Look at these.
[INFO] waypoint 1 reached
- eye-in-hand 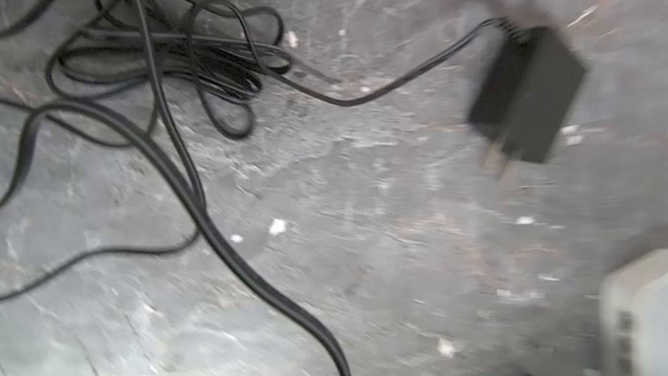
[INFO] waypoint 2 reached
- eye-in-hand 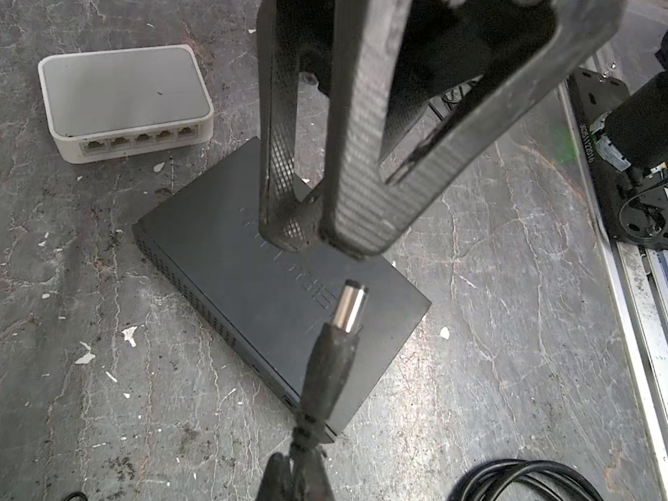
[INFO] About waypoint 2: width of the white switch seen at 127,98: 7.4 centimeters
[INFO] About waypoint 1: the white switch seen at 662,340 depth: 27.0 centimeters
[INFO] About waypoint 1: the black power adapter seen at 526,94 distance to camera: 19.0 centimeters
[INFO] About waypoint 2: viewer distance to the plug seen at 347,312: 7.9 centimeters
